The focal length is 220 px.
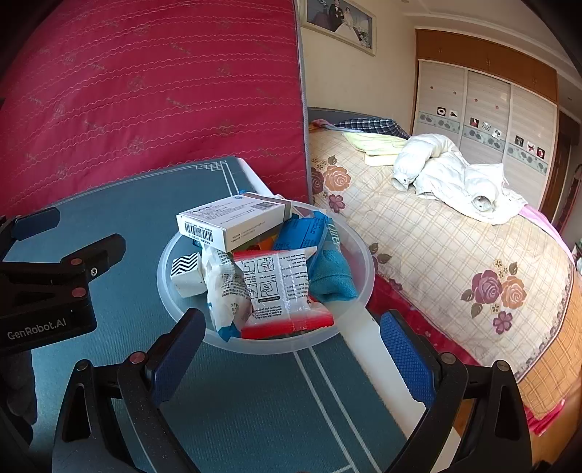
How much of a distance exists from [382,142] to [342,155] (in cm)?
20.9

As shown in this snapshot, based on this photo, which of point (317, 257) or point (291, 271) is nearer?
point (291, 271)

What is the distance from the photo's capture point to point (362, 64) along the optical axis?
1782 millimetres

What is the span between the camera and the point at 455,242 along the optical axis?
66.9 cm

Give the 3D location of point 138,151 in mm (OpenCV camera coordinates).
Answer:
(-502, -312, 558)

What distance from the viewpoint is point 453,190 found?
27.57 inches

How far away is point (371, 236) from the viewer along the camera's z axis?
874 mm

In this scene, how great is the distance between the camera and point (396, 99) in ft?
7.578

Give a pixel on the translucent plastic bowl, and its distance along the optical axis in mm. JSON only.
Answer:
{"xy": [359, 261], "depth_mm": 234}

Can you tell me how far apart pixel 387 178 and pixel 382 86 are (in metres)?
2.178

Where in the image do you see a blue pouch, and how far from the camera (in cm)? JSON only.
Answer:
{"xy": [330, 276], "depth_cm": 20.7}

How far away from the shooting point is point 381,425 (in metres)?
0.123

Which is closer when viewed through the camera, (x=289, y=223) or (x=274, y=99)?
(x=289, y=223)

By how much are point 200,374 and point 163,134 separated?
0.723 meters

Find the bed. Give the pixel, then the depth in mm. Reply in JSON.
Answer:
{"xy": [454, 255], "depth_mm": 663}

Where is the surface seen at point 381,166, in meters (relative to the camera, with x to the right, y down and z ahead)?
(0.407, -0.361, 0.910)

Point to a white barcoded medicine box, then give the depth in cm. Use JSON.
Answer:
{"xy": [232, 220], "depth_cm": 17.4}

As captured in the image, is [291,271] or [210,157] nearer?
[291,271]

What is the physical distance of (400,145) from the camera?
2.965ft

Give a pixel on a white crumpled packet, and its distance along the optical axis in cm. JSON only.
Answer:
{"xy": [224, 291], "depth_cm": 16.2}

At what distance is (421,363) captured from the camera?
0.215ft

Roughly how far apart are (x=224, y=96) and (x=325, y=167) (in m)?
0.543
